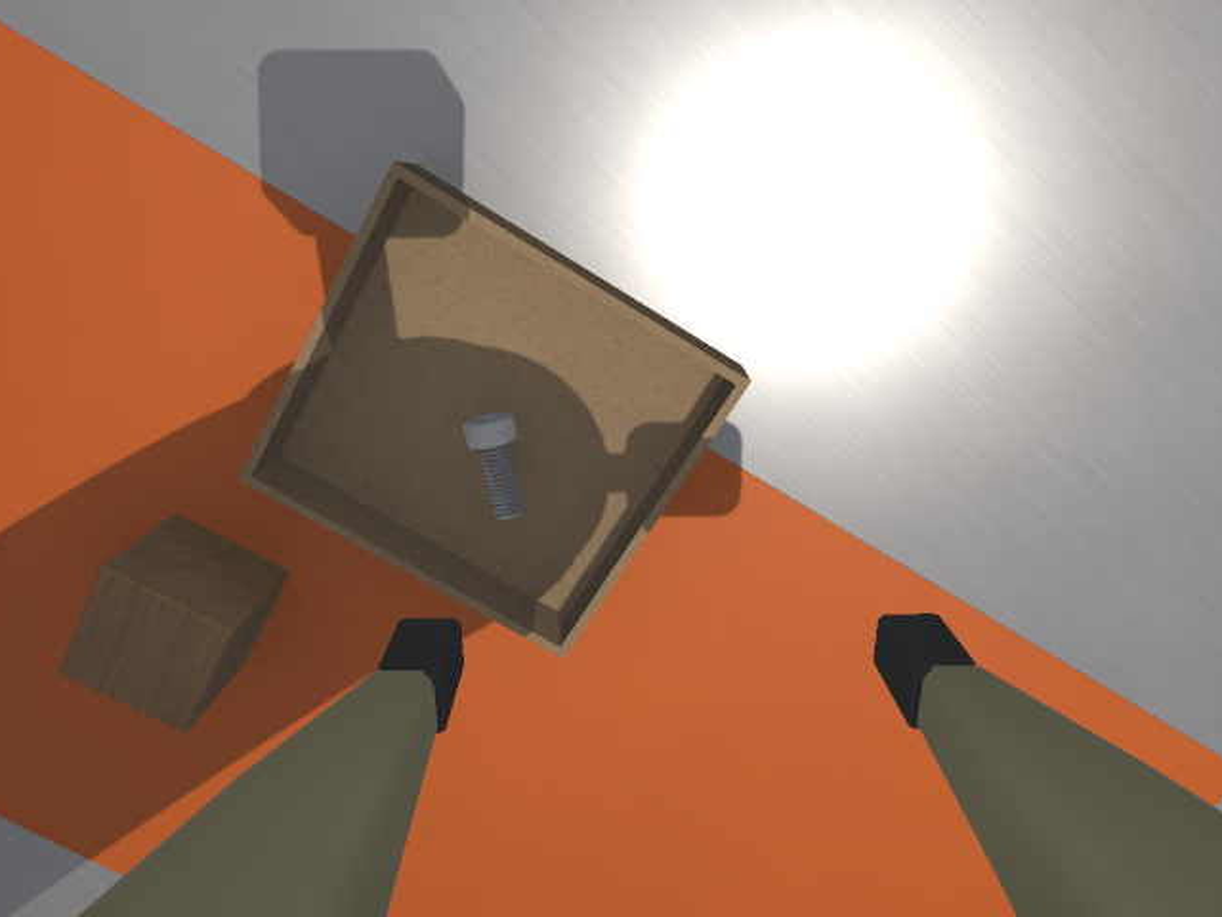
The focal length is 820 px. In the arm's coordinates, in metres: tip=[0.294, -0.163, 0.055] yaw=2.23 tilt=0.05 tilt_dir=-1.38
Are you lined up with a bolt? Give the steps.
Bolt: at (497, 459)
Where the gripper would land: (657, 425)
Error right in the picture ≈ -0.048 m
Error up in the picture ≈ -0.008 m
Picture right, in the arm's axes = (cos(yaw), sin(yaw)) = (cos(2.23), sin(2.23)) = (-0.612, 0.790)
Picture up, in the arm's axes = (-sin(yaw), cos(yaw)) = (-0.790, -0.612)
Move = error right × picture right + error up × picture up = -0.048 × (-0.612, 0.790) + (-0.008) × (-0.790, -0.612) = (0.036, -0.033) m
Target = tip + move = (0.294, -0.163) + (0.036, -0.033) = (0.330, -0.196) m
Distance to move = √(0.036² + (-0.033)²) = 0.049 m
Lined up (within 0.02 m)? 0.049 ≥ 0.02, so no
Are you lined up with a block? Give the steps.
Block: at (172, 621)
Where the gripper would land: (657, 425)
Error right in the picture ≈ -0.141 m
Error up in the picture ≈ -0.050 m
Picture right, in the arm's axes = (cos(yaw), sin(yaw)) = (cos(2.23), sin(2.23)) = (-0.612, 0.790)
Picture up, in the arm's axes = (-sin(yaw), cos(yaw)) = (-0.790, -0.612)
Move = error right × picture right + error up × picture up = -0.141 × (-0.612, 0.790) + (-0.050) × (-0.790, -0.612) = (0.126, -0.081) m
Target = tip + move = (0.294, -0.163) + (0.126, -0.081) = (0.420, -0.244) m
Distance to move = √(0.126² + (-0.081)²) = 0.150 m
Lined up (within 0.02 m)? 0.150 ≥ 0.02, so no
